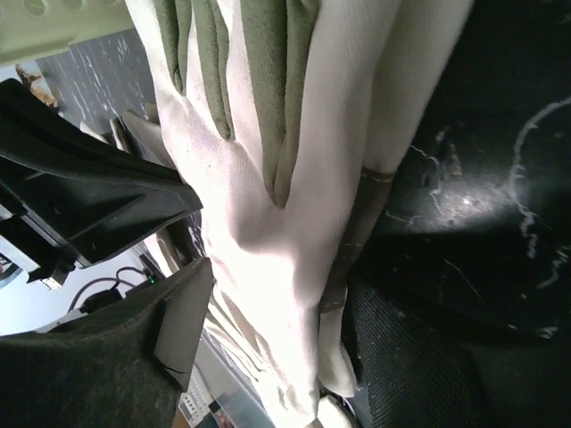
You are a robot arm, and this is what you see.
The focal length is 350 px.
Hooking the pale storage basket at [38, 28] and towing it leftward across the picture would take it which way, away from the centre or toward the centre?
Answer:
away from the centre
If this image were displayed mirrored, would the part of the pale storage basket at [38, 28] show up on the right or left half?
Answer:
right
